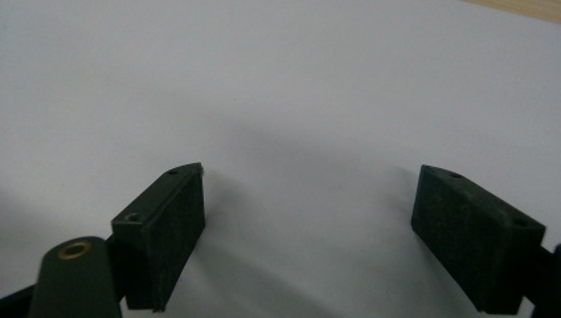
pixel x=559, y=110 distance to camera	0.128 m
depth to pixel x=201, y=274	0.093 m
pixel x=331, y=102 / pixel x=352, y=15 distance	0.067 m
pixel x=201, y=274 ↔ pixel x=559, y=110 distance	0.165 m
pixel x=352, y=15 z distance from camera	0.162 m
